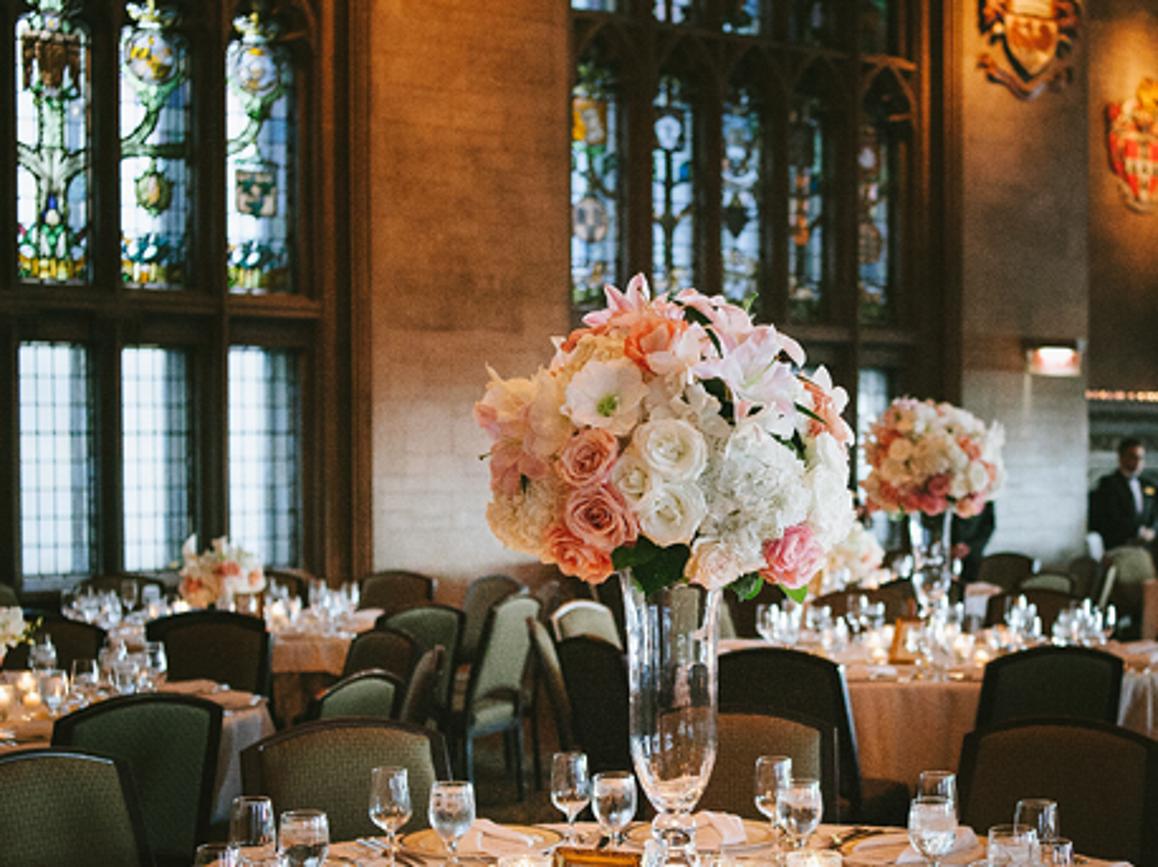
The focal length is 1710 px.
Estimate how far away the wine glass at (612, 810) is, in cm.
292.2
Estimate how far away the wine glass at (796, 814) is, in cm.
295.9
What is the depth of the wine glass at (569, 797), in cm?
292.8
